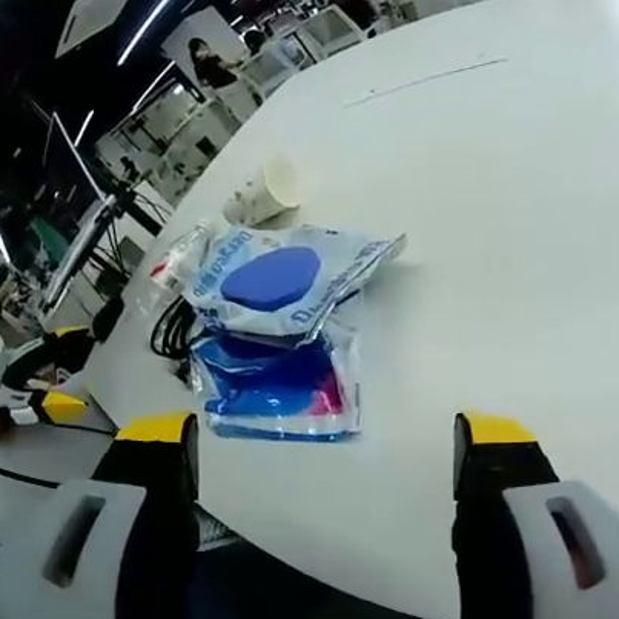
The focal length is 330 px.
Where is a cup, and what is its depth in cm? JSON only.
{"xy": [269, 192], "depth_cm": 33.1}
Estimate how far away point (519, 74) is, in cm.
28.9
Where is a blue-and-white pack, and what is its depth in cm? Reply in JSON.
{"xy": [269, 287], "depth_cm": 23.7}
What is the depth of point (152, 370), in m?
0.342
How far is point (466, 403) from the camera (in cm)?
14.5
